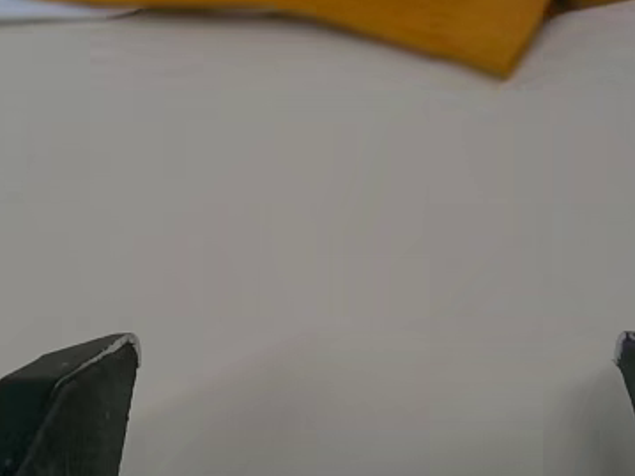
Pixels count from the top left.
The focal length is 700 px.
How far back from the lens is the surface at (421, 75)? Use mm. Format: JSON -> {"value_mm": 180}
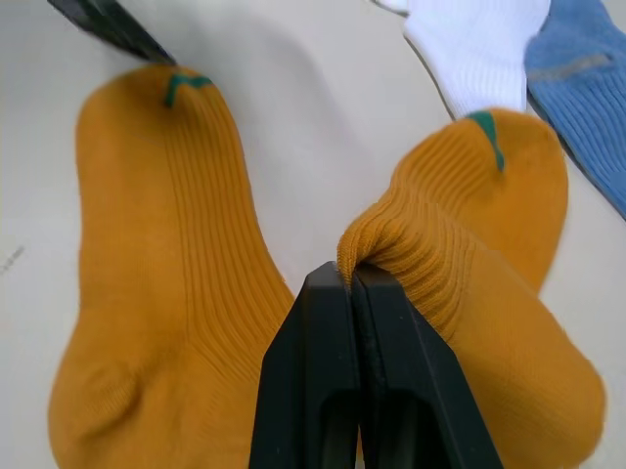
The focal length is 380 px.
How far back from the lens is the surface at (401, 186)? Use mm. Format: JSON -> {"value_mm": 138}
